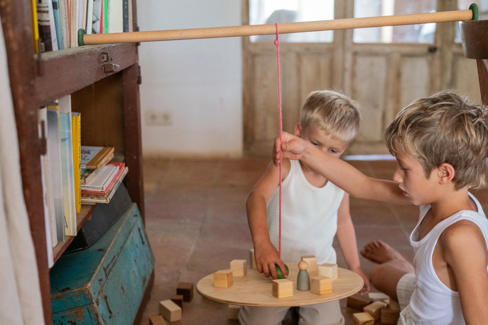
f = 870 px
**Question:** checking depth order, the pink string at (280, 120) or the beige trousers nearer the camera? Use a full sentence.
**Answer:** Weighing the pink string at (280, 120) against the beige trousers for camera distance, the nearer is the pink string.

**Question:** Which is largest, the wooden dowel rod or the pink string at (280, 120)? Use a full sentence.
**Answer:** Out of the wooden dowel rod and the pink string at (280, 120), the one that is bigger in person is the wooden dowel rod.

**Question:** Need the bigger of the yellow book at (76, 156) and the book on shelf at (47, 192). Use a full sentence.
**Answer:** In the comparison of the yellow book at (76, 156) and the book on shelf at (47, 192), the larger is the book on shelf.

